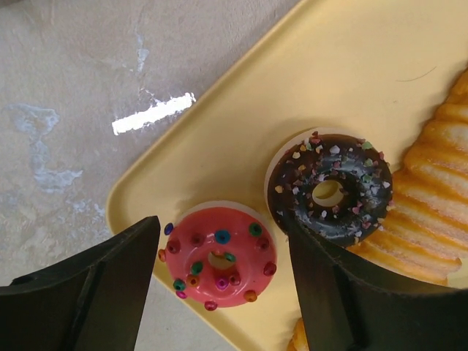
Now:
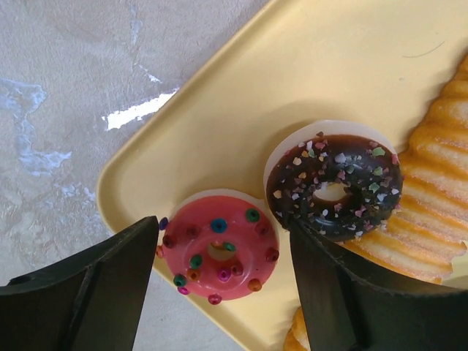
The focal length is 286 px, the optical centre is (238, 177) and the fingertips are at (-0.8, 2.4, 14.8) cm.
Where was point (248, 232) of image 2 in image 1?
[249, 246]
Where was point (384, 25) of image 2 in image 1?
[378, 50]
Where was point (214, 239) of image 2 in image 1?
[215, 248]
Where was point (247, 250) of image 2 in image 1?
[246, 262]
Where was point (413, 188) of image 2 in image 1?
[407, 206]
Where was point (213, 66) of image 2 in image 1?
[217, 89]
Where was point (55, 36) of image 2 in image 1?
[68, 65]
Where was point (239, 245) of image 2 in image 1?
[239, 256]
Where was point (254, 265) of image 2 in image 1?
[251, 276]
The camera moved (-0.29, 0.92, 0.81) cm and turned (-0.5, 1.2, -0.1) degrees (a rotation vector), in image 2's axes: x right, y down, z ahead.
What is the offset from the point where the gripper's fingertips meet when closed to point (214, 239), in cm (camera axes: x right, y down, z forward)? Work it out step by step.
Match in image 1: (215, 248)
Lens distortion: small
Corrected for the turn = (215, 248) rotated by (0.5, -1.2, 0.1) degrees = (209, 245)
Parallax in y = 245 - 239 = 6 px, too small to triangulate
Depth by eye: about 14.7 cm
Right of the camera = (x - centre x) * depth / focal length = (214 - 238) * 14.7 / 286 = -1.2 cm
Down from the camera = (y - centre y) * depth / focal length = (239 - 177) * 14.7 / 286 = 3.2 cm
Offset = (right, down, depth) - fingertips = (-1.2, 3.2, 14.7) - (-0.8, 2.4, 14.8) = (-0.4, 0.8, -0.1) cm
Between the fingers? yes
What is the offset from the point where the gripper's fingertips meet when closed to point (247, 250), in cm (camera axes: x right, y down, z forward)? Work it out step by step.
Match in image 1: (246, 262)
Lens distortion: small
Corrected for the turn = (246, 262) rotated by (0.5, -1.2, 0.1) degrees = (240, 259)
Parallax in y = 259 - 250 = 9 px, too small to triangulate
Depth by eye: about 14.9 cm
Right of the camera = (x - centre x) * depth / focal length = (247 - 238) * 14.9 / 286 = 0.5 cm
Down from the camera = (y - centre y) * depth / focal length = (250 - 177) * 14.9 / 286 = 3.8 cm
Offset = (right, down, depth) - fingertips = (0.5, 3.8, 14.9) - (-0.8, 2.4, 14.8) = (1.3, 1.4, 0.1) cm
Between the fingers? yes
